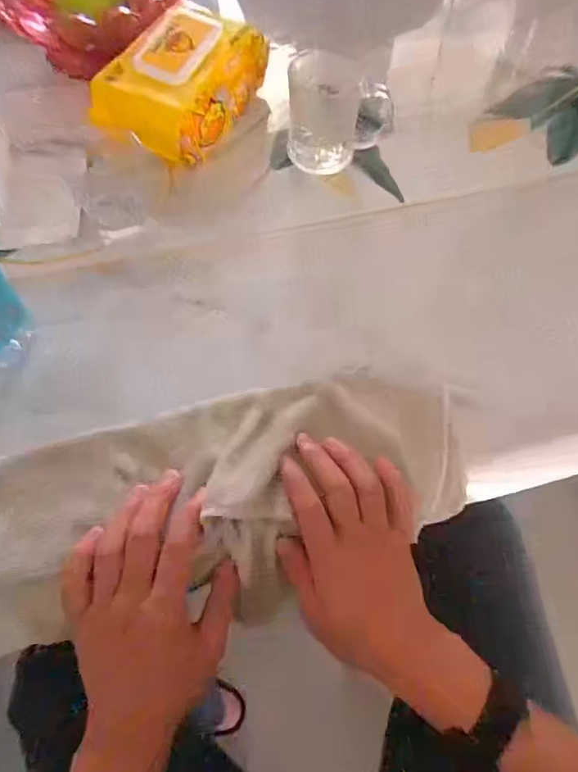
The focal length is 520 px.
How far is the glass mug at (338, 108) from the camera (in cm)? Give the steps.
Edge pixels: (327, 51), (327, 176)
Actual size ~ 12.7 cm
Size in the image = 176 - 51 = 125 px
Depth = focal length * actual size / size in the image = 520 * 12.7 / 125 = 52.8 cm
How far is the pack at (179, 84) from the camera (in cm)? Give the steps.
Edge pixels: (130, 137), (245, 23)
Actual size ~ 16.5 cm
Size in the image = sqrt((245 - 130)**2 + (137 - 23)**2) = 162 px
Depth = focal length * actual size / size in the image = 520 * 16.5 / 162 = 53.0 cm
